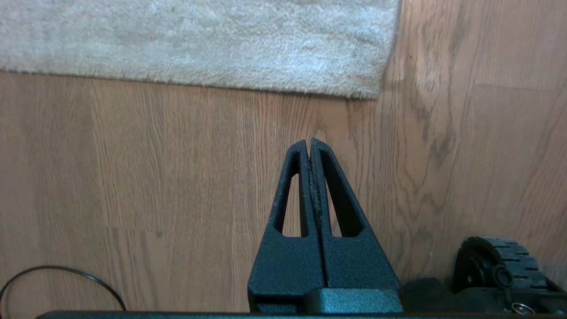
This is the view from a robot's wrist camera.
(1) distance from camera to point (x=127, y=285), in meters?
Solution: 0.593
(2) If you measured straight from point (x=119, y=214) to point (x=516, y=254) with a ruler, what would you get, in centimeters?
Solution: 67.9
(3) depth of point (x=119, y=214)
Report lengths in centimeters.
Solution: 55.1
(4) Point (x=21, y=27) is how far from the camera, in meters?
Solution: 0.456
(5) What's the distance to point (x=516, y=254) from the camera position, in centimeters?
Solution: 43.1
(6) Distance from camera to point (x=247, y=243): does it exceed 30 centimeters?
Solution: yep
